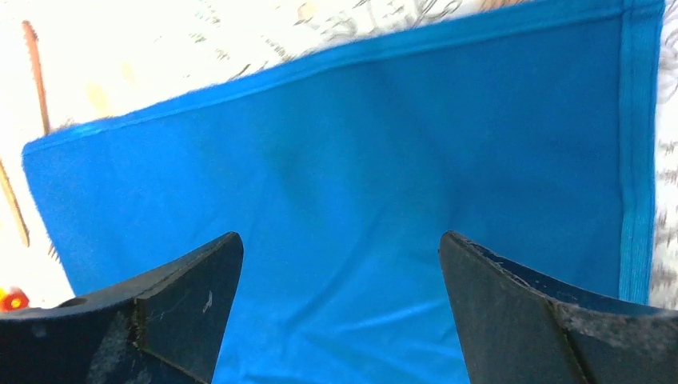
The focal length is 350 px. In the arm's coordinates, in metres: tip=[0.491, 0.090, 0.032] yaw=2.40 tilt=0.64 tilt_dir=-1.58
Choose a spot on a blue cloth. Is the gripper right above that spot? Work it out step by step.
Blue cloth: at (464, 126)
Where the gripper would land: (365, 213)
Gap right in the picture ≈ 0.042 m
Gap up in the picture ≈ 0.046 m
Picture right, in the arm's axes = (cos(yaw), sin(yaw)) = (cos(2.40), sin(2.40)) = (-0.737, 0.675)
Picture up, in the arm's axes = (-sin(yaw), cos(yaw)) = (-0.675, -0.737)
Move = gap right · picture right + gap up · picture up = 0.042 · (-0.737, 0.675) + 0.046 · (-0.675, -0.737) = (-0.062, -0.006) m
Goal = tip + move = (0.491, 0.090) + (-0.062, -0.006) = (0.429, 0.084) m
Length of the move = √((-0.062)² + (-0.006)²) = 0.062 m
Lined up (within 0.02 m)? 0.062 ≥ 0.02, so no
